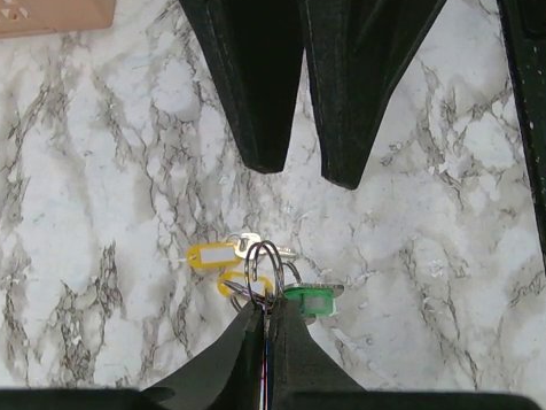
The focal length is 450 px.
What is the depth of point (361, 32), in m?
0.106
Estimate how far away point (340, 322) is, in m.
0.371
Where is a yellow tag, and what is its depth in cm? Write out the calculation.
Location: (208, 255)
Opposite edges: (187, 258), (235, 253)
Size in the image = sqrt((235 - 187)**2 + (258 - 253)**2) = 48 px
Actual size ~ 4.2 cm
Depth = focal length * actual size / size in the image = 450 * 4.2 / 48 = 39.4 cm
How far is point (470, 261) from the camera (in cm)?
37.6
